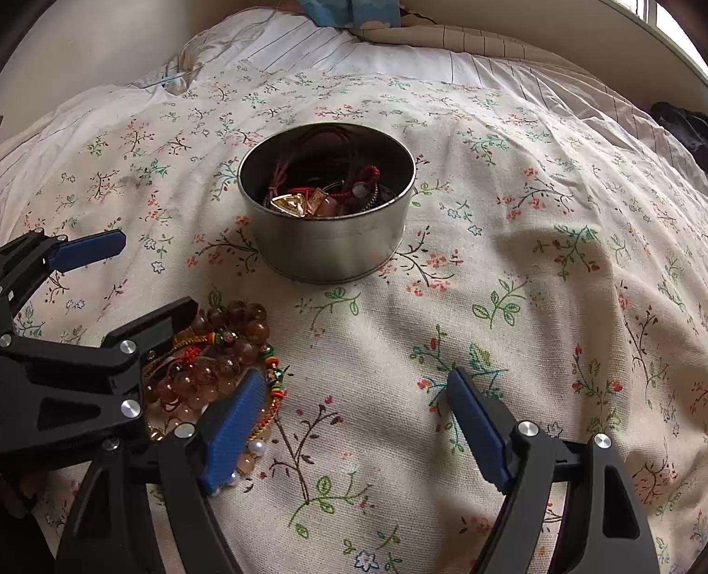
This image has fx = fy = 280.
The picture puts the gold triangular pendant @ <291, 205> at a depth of 6.1 in.
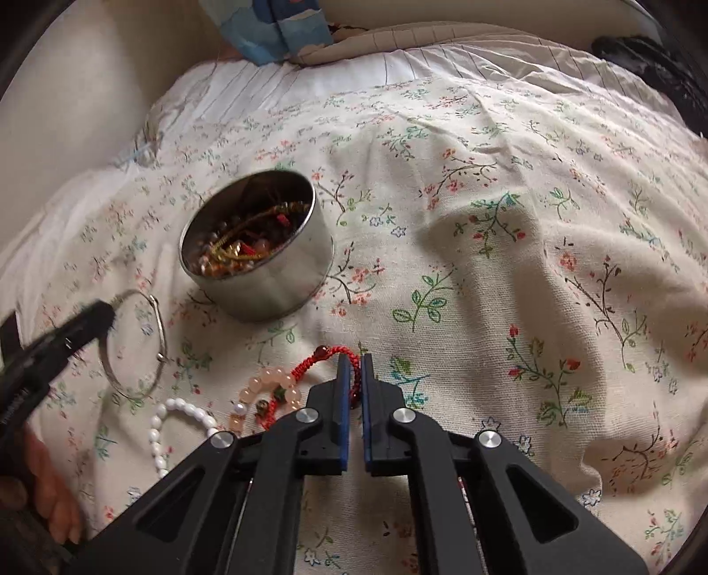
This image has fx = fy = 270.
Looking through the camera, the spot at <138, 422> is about 5.1 in away.
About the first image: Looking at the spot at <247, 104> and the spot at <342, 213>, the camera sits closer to the spot at <342, 213>.
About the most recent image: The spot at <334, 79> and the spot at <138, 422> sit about 25.9 in from each other.
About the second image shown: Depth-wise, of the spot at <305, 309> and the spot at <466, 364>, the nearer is the spot at <466, 364>.
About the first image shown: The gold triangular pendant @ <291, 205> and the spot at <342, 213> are 1.2 in apart.
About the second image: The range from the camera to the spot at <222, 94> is 19.1 in.
